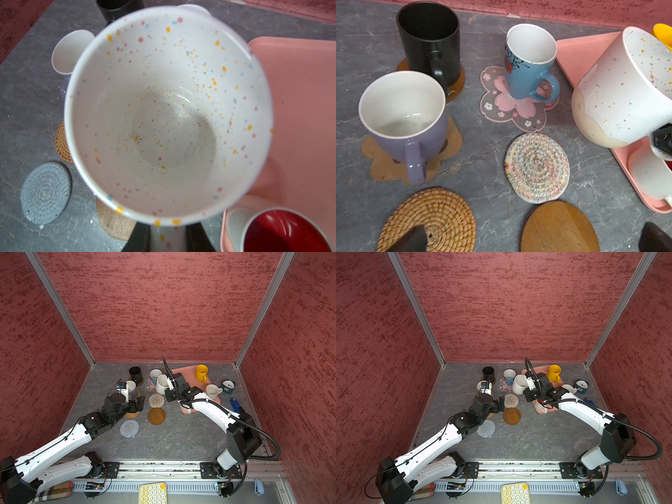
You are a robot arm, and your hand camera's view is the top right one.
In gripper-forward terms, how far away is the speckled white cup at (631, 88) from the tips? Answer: 10.7 centimetres more.
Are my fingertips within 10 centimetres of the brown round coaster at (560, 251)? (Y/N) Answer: N
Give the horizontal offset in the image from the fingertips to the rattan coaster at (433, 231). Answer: Around 11.9 centimetres to the left.
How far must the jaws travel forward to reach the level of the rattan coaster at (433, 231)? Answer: It's 11.6 centimetres.
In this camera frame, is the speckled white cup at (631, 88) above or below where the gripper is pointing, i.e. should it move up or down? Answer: The gripper should go up.
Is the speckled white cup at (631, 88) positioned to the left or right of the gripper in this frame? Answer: Right, as far as I can tell.
